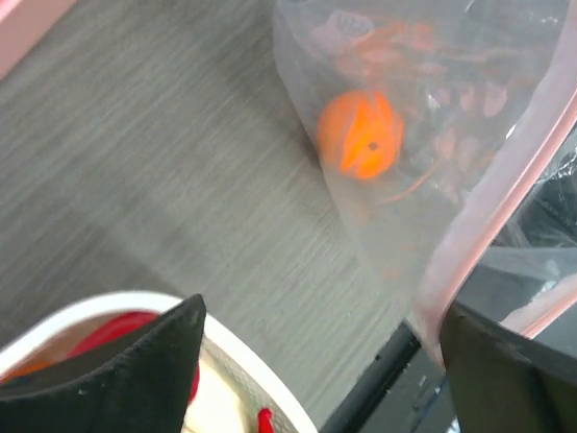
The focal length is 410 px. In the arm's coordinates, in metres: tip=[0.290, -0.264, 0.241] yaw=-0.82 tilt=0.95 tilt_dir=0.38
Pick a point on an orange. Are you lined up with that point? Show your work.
Orange: at (359, 127)
Going straight down, the gripper lands at: (210, 269)
Gap right in the picture ≈ 0.113 m
Gap up in the picture ≈ 0.119 m
Picture right, in the arm's axes = (cos(yaw), sin(yaw)) = (cos(-0.82), sin(-0.82)) = (0.682, -0.731)
Picture up, in the arm's axes = (-sin(yaw), cos(yaw)) = (0.731, 0.682)
Move = gap right × picture right + gap up × picture up = 0.113 × (0.682, -0.731) + 0.119 × (0.731, 0.682) = (0.164, -0.001) m
New position = tip + move = (0.290, -0.264) + (0.164, -0.001) = (0.454, -0.265) m
Distance to move = √(0.164² + (-0.001)²) = 0.164 m
Lined up (within 0.02 m)? 0.164 ≥ 0.02, so no
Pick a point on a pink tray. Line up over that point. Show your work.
Pink tray: at (26, 20)
Going straight down, the gripper lands at: (210, 269)
Gap right in the picture ≈ -0.116 m
Gap up in the picture ≈ 0.155 m
Picture right, in the arm's axes = (cos(yaw), sin(yaw)) = (cos(-0.82), sin(-0.82)) = (0.682, -0.731)
Picture up, in the arm's axes = (-sin(yaw), cos(yaw)) = (0.731, 0.682)
Move = gap right × picture right + gap up × picture up = -0.116 × (0.682, -0.731) + 0.155 × (0.731, 0.682) = (0.034, 0.191) m
New position = tip + move = (0.290, -0.264) + (0.034, 0.191) = (0.324, -0.073) m
Distance to move = √(0.034² + 0.191²) = 0.194 m
Lined up before moving (within 0.02 m)? 0.194 ≥ 0.02, so no
